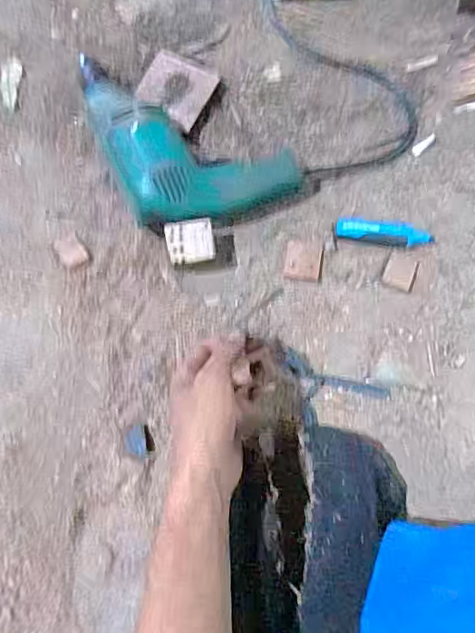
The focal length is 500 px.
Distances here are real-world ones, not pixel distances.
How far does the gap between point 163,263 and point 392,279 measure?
240 millimetres

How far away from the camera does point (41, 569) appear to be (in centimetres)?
47.0

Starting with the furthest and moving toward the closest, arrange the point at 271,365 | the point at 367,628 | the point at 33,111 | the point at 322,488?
the point at 33,111 > the point at 271,365 > the point at 322,488 > the point at 367,628

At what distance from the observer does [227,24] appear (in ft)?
2.00

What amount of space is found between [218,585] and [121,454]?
0.607 feet

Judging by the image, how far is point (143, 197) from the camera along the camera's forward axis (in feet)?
1.63

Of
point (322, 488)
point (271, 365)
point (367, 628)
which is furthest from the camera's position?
point (271, 365)

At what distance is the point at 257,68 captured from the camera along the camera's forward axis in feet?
1.95

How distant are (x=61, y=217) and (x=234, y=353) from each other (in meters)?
0.27

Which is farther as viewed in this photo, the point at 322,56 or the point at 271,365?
the point at 322,56

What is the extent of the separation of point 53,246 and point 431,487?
45.4 cm

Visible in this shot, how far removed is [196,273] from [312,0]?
37.5 cm

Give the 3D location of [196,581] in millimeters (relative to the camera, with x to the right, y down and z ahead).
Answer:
(-27, 174, 331)

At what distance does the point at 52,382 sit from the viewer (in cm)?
50.8

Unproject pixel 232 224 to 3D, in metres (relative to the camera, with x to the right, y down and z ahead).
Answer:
(-0.005, -0.098, 0.540)

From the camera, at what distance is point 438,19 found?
0.61 metres

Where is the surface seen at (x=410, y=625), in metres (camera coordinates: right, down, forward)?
(0.125, 0.223, 0.365)

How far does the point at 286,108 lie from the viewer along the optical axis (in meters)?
0.58

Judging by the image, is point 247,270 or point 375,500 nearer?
point 375,500

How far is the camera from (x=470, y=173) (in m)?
0.56

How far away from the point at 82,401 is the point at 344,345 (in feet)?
0.88

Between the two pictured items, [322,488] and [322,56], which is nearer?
[322,488]

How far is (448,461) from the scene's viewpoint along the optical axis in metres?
0.49
